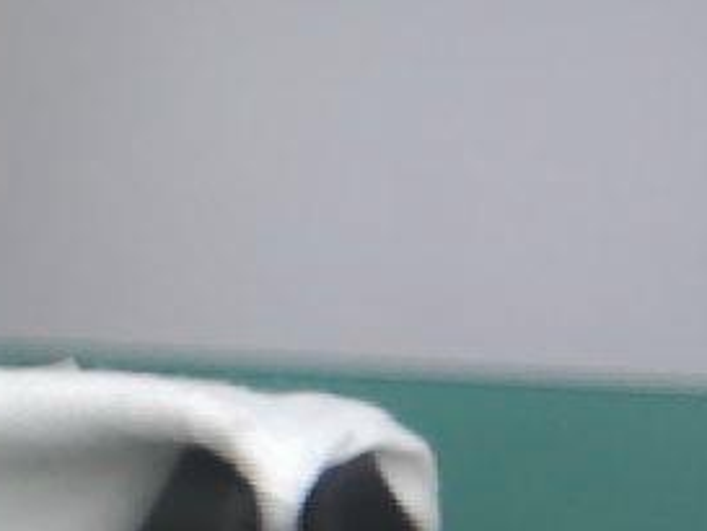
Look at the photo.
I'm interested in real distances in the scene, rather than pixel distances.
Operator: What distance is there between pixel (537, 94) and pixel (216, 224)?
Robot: about 18.4 centimeters
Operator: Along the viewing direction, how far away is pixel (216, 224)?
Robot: about 58.8 centimeters
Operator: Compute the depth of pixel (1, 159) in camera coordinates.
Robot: about 59.9 centimeters
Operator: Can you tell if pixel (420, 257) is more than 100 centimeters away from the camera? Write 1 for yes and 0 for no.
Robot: 0
